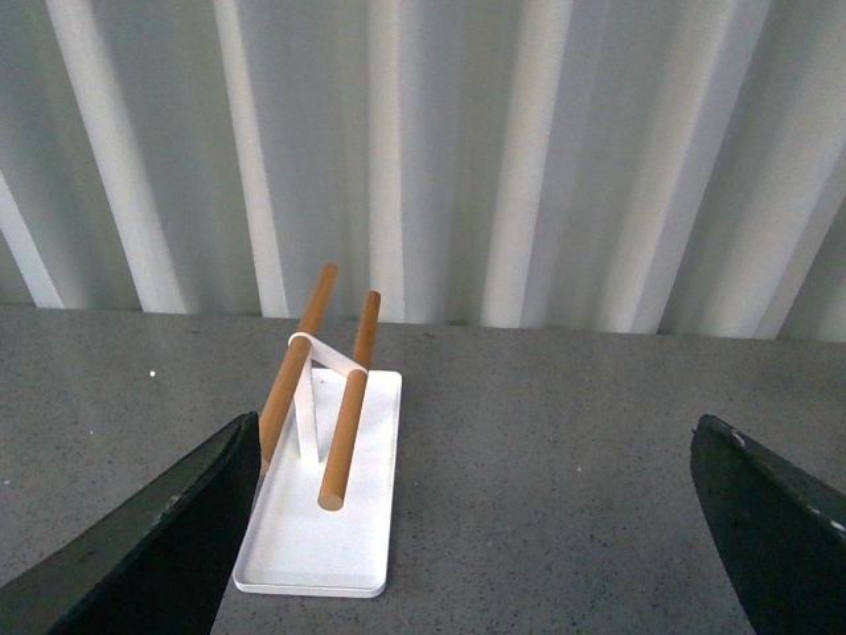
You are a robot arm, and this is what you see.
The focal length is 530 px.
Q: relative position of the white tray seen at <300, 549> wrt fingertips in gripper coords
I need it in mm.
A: 100mm to the left; 275mm down; 181mm forward
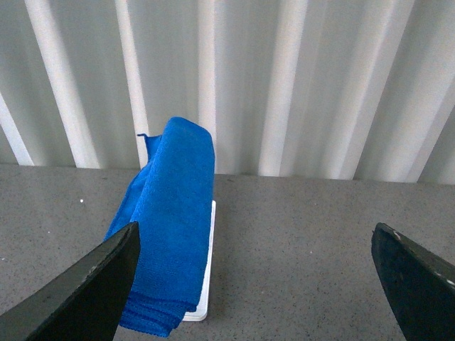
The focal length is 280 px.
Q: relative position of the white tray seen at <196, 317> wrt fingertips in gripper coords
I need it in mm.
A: 48mm to the left; 273mm down; 145mm forward
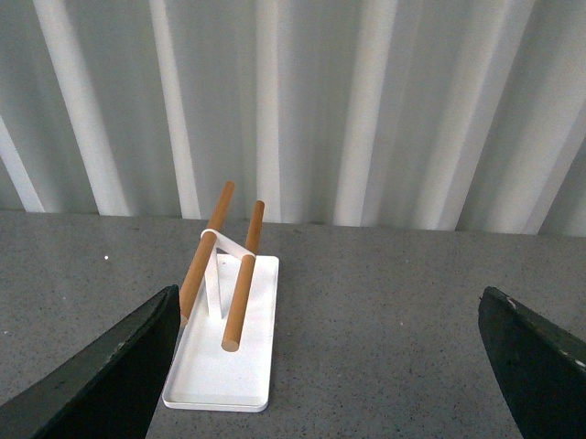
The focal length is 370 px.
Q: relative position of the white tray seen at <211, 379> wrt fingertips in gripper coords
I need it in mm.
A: 98mm to the left; 276mm down; 183mm forward
